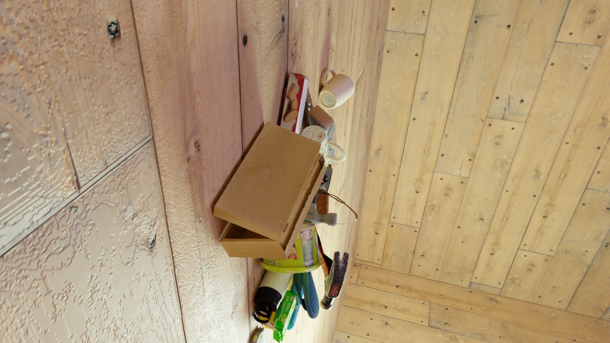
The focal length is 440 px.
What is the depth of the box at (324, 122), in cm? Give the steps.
Endpoints: (308, 90), (335, 157)
Physical size ≈ 18.9 cm
Size in the image = √((335 - 308)² + (157 - 90)²) = 72 px
Depth = focal length · physical size / size in the image = 440 · 18.9 / 72 = 115.5 cm
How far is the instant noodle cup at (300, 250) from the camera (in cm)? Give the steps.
Endpoints: (265, 269), (315, 225)
Physical size ≈ 15.5 cm
Size in the image = √((315 - 265)² + (269 - 225)²) = 67 px
Depth = focal length · physical size / size in the image = 440 · 15.5 / 67 = 101.8 cm
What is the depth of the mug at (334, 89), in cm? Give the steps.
Endpoints: (331, 69), (331, 109)
Physical size ≈ 11.9 cm
Size in the image = 109 - 69 = 40 px
Depth = focal length · physical size / size in the image = 440 · 11.9 / 40 = 130.9 cm
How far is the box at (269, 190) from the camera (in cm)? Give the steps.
Endpoints: (289, 130), (233, 257)
Physical size ≈ 26.0 cm
Size in the image = √((289 - 233)² + (257 - 130)²) = 139 px
Depth = focal length · physical size / size in the image = 440 · 26.0 / 139 = 82.3 cm
